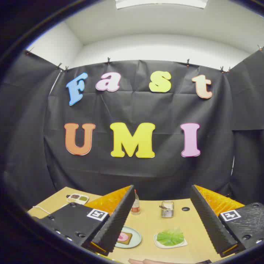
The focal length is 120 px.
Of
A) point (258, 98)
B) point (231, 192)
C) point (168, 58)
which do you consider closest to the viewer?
point (258, 98)

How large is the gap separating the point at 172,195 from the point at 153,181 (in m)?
0.245

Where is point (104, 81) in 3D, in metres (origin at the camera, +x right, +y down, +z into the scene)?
(-0.283, -0.518, 0.977)

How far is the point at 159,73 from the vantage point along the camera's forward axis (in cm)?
92.1

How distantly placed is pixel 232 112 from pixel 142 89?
32.92 inches

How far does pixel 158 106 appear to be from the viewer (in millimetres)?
911

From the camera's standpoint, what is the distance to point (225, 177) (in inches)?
27.76

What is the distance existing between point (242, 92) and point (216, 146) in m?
0.601

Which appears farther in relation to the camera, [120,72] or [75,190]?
[120,72]

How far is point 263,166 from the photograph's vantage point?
14.31 inches

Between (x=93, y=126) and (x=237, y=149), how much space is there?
123.7cm

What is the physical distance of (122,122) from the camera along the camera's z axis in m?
0.940

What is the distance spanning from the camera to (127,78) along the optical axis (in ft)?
3.158

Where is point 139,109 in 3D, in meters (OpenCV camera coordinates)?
(0.054, -0.208, 0.928)

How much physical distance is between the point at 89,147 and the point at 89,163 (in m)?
0.153

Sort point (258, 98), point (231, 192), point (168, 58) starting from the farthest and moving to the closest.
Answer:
point (168, 58) > point (231, 192) > point (258, 98)

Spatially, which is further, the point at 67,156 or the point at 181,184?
the point at 67,156

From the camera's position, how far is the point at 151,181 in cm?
86.3

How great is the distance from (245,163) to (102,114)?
49.33 inches

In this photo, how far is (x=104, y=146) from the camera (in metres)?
0.948

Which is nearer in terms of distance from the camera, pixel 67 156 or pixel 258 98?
pixel 258 98

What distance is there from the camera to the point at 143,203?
0.725 meters

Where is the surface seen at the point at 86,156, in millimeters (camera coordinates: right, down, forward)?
(-405, 233, 949)
